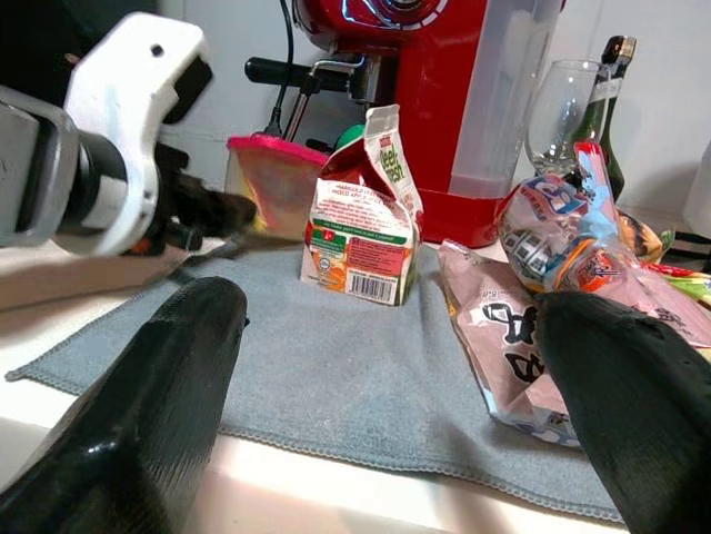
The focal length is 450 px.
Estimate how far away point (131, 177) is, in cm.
19.2
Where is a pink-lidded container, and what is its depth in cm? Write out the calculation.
Position in the image: (272, 171)
Opposite edges: (253, 228), (281, 139)
Apparent size = sqrt((281 - 253)**2 + (228 - 139)**2) = 93 px
Real size ~ 6.6 cm
Distance from the camera = focal length * real size / apparent size = 450 * 6.6 / 93 = 31.9 cm
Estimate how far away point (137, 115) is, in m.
0.19
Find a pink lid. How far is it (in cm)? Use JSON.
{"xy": [258, 139], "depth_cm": 30.0}
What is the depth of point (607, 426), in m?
0.08
